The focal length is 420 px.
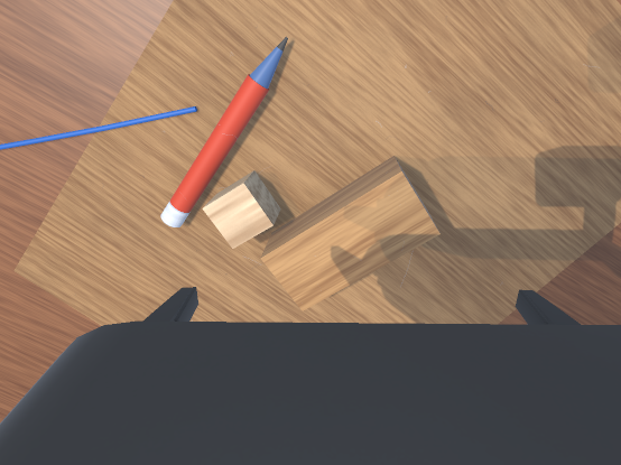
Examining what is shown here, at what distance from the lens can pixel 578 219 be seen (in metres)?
0.277

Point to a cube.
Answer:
(242, 210)

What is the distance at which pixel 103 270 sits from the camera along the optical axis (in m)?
0.322

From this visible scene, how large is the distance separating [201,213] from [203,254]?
32 millimetres

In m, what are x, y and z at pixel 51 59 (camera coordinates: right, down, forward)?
(-0.160, -0.106, 0.268)

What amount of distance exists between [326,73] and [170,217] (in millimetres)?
138

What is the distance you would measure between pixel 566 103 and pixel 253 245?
0.222m

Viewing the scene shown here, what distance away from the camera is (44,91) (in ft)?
0.903

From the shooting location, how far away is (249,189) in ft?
0.840

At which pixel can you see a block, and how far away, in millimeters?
(349, 235), 249 millimeters

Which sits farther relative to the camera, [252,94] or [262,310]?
[262,310]

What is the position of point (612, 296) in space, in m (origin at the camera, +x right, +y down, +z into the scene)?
(0.220, 0.047, 0.296)

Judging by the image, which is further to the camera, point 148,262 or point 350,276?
point 148,262

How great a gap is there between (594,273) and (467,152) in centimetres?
13.2

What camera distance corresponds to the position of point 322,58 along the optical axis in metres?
0.253

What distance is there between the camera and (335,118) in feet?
0.871

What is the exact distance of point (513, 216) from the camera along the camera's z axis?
0.918 ft

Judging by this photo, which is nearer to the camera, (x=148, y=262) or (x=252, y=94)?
(x=252, y=94)

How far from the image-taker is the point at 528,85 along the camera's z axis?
0.249 metres

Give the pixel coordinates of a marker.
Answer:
(222, 139)
